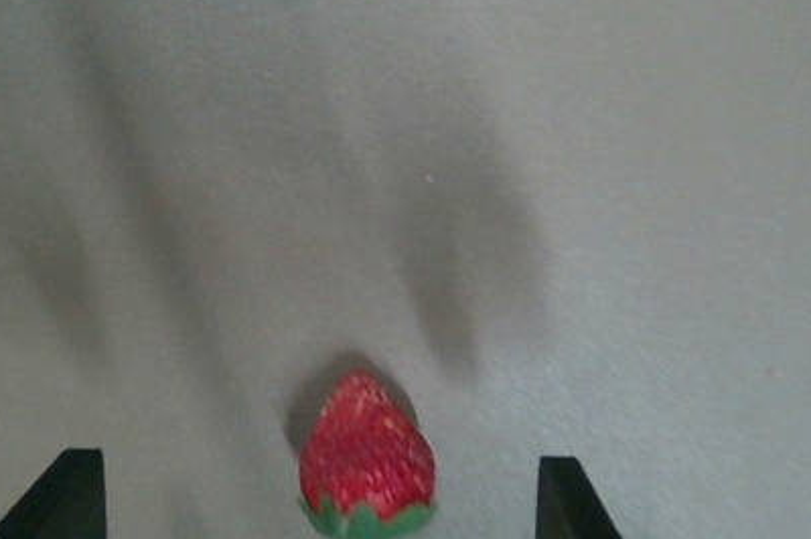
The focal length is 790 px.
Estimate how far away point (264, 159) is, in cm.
18.4
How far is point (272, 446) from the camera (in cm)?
19.3
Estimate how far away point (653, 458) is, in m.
0.194
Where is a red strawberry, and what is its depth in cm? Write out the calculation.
Location: (367, 460)
Endpoints: (303, 455), (432, 455)
Apparent size = 432 - 303 = 129 px
Physical size ≈ 3.0 cm
Distance = focal length · physical size / apparent size = 790 · 3.0 / 129 = 18.4 cm
